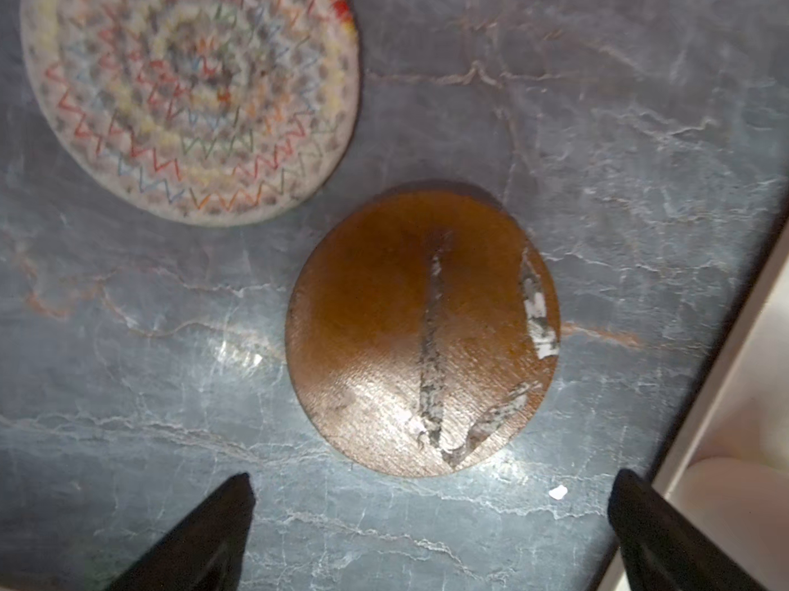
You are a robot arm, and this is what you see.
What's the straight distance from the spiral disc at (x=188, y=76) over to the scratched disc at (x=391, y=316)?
About 10.6 cm
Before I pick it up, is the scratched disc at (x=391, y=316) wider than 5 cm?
Yes
